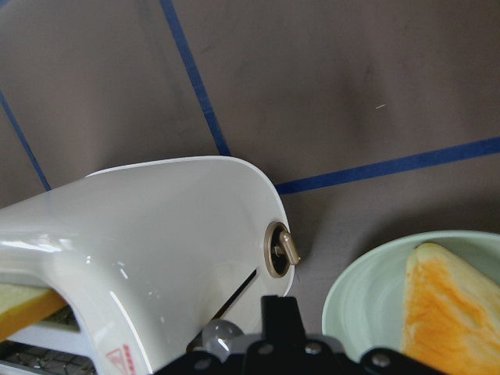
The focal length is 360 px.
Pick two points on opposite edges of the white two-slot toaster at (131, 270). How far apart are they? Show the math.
Real size ~ 13.8 cm
Endpoints: (34, 285), (269, 250)
Apparent size = sqrt((269 - 34)**2 + (285 - 250)**2) = 238 px
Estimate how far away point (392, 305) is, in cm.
29.0
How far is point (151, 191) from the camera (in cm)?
21.6
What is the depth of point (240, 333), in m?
0.166
